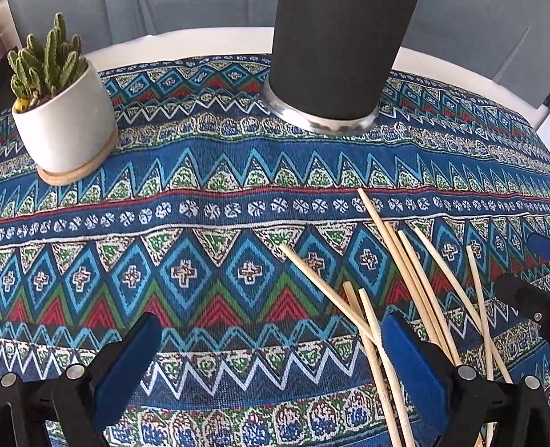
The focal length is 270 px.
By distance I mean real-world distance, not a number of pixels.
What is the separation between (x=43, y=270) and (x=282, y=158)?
19.2 cm

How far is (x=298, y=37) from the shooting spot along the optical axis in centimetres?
16.7

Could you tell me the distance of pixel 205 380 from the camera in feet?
0.393

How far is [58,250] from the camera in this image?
144 millimetres

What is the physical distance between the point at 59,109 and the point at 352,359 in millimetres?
233

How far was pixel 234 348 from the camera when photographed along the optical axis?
0.427 ft

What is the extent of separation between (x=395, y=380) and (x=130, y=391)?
0.133 m

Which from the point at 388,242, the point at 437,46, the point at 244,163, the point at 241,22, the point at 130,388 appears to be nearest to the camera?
the point at 130,388

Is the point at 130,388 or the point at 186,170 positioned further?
the point at 186,170

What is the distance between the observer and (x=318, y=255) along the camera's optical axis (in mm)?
162

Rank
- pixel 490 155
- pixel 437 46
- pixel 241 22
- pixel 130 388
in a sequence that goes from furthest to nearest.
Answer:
pixel 437 46 > pixel 241 22 > pixel 490 155 > pixel 130 388

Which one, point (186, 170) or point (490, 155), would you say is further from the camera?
point (490, 155)

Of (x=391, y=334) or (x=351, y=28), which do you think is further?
(x=351, y=28)

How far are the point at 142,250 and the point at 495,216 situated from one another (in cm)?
30.0

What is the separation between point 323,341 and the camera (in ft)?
0.446

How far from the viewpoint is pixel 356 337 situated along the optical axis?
0.139m

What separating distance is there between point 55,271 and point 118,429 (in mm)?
108

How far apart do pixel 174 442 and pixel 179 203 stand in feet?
0.463

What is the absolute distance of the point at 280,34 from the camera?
18.0 centimetres

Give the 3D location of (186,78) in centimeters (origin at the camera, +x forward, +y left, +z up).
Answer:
(25.2, 9.4, 15.6)

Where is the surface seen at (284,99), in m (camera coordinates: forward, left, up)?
(0.221, -0.009, 0.108)

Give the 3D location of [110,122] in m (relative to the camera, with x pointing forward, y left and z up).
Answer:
(0.175, 0.128, 0.080)

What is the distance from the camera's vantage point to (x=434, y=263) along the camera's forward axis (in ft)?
0.556
